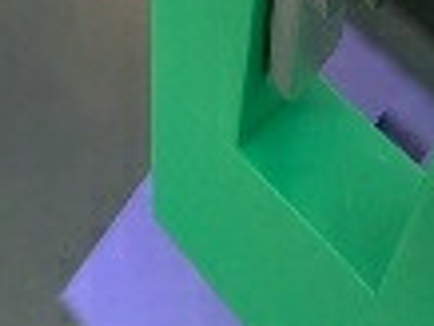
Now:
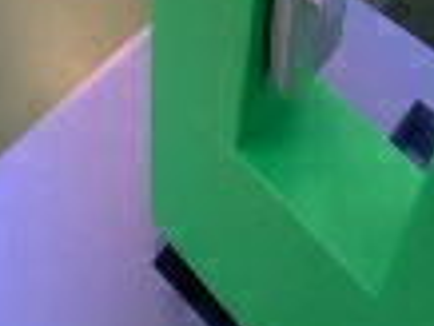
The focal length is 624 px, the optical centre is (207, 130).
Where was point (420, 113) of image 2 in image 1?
[387, 115]
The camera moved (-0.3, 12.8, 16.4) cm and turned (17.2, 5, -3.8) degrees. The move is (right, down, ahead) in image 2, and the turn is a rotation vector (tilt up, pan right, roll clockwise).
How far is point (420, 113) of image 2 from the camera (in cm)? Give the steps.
In image 1: (387, 115)
Lens distortion: small
Corrected for the turn = (387, 115) rotated by (-17.2, -5, 3.8) degrees = (329, 316)
Disparity in y = 316 - 113 = 203 px
Pixels from centre = 316 - 130 = 186 px
Depth = (focal length × move down - pixels from centre × move ahead) / disparity = (624 × 12.8 - 186 × 16.4) / 203 = (7987.2 - 3050.4) / 203 = 4936.8 / 203 = 24.3 cm
